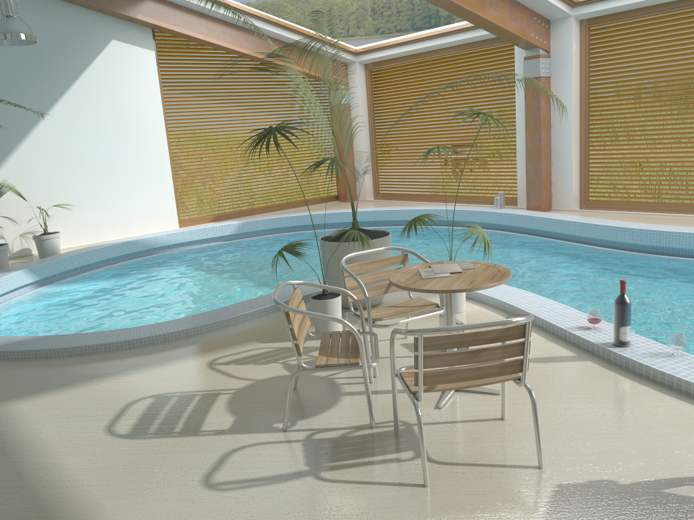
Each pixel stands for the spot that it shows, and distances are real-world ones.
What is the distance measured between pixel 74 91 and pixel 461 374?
951 centimetres

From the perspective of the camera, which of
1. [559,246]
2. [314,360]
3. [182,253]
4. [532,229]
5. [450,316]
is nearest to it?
[450,316]

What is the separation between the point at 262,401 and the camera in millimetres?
3694

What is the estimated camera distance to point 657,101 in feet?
29.8

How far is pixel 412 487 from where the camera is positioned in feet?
8.80

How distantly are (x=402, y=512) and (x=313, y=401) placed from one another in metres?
1.22

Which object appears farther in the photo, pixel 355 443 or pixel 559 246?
pixel 559 246

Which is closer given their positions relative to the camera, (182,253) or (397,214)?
(182,253)

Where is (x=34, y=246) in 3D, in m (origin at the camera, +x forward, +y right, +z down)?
(9.91, -5.14, -0.22)

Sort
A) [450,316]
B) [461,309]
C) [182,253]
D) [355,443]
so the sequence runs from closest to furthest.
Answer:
[355,443] → [450,316] → [461,309] → [182,253]

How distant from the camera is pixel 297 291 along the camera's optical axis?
3604 mm

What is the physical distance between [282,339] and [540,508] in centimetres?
269

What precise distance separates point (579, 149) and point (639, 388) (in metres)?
7.24

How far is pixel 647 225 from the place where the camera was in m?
7.84

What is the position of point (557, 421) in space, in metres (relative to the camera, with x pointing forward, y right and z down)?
(3.16, 1.11, 0.85)

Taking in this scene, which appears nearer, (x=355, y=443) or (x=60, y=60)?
(x=355, y=443)

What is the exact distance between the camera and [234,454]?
3.09 metres

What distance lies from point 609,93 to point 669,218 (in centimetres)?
233

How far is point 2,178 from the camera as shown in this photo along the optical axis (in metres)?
9.49

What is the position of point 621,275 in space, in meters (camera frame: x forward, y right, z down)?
(6.83, 3.11, 0.17)

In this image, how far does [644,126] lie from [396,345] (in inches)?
275

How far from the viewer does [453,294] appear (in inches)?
138

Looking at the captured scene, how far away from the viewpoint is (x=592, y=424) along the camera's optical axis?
3106 mm
